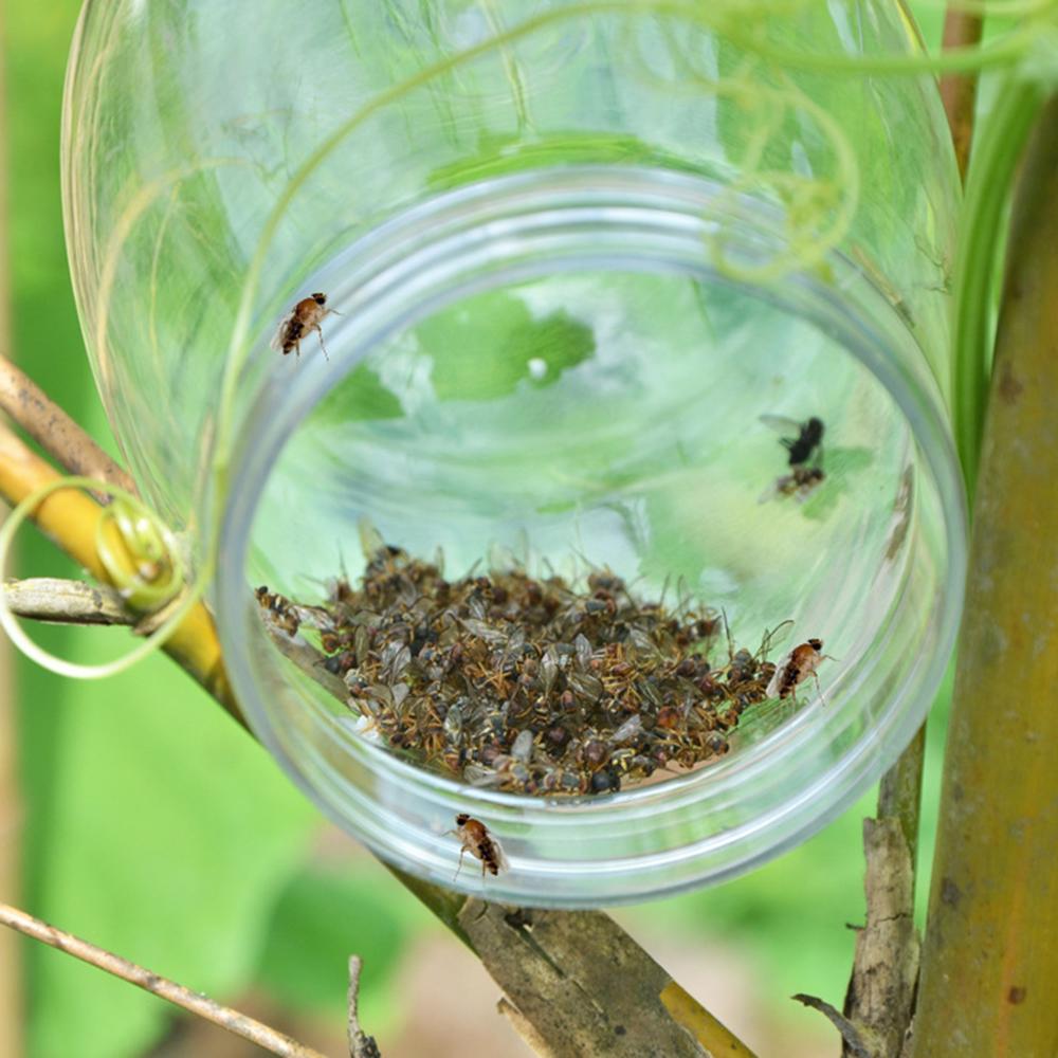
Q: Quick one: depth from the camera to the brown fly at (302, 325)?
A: 0.199 meters
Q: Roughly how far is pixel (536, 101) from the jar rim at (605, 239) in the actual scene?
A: 0.035 meters
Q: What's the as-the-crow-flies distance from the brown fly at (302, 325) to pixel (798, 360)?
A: 0.068 meters
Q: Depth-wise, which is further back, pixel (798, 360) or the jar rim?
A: pixel (798, 360)
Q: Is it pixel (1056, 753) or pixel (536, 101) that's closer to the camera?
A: pixel (1056, 753)
